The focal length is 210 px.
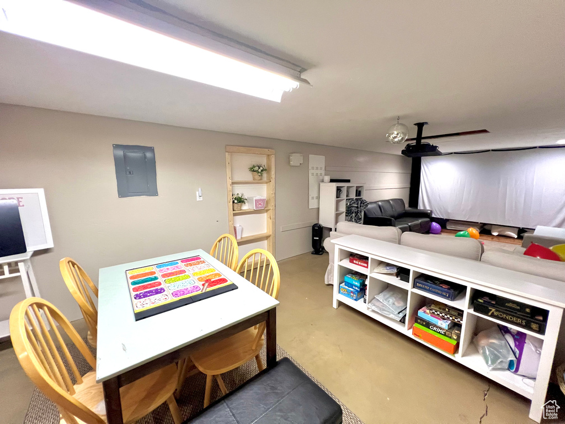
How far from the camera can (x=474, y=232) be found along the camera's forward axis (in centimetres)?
450

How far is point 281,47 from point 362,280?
220 cm

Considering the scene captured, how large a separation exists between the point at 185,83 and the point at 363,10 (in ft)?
3.79

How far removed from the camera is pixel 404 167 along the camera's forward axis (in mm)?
6660

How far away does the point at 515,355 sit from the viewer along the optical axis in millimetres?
1417

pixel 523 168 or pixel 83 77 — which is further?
pixel 523 168

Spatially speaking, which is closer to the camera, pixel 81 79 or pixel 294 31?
pixel 294 31

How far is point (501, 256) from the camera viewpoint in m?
1.70

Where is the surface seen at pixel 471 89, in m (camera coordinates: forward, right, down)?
(1.63, 1.48, -0.96)

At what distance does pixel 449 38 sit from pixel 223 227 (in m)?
2.87

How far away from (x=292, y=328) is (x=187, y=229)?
1.79 metres

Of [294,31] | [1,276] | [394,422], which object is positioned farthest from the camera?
[1,276]

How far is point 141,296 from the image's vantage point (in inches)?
51.7

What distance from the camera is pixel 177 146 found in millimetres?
2580

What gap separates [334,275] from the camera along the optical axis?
251 cm

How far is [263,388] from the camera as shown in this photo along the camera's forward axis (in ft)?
3.38

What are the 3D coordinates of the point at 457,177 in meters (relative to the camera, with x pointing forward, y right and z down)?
(6.03, 5.08, -1.00)

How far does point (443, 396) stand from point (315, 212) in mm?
3197

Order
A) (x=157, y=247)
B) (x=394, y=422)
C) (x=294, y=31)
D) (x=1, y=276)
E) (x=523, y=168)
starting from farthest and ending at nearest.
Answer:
(x=523, y=168) > (x=157, y=247) > (x=1, y=276) > (x=394, y=422) > (x=294, y=31)

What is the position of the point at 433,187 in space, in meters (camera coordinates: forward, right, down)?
(6.51, 4.72, -0.77)

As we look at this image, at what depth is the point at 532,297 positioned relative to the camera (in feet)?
3.97

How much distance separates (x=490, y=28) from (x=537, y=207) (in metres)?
6.64

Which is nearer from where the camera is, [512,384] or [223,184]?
[512,384]
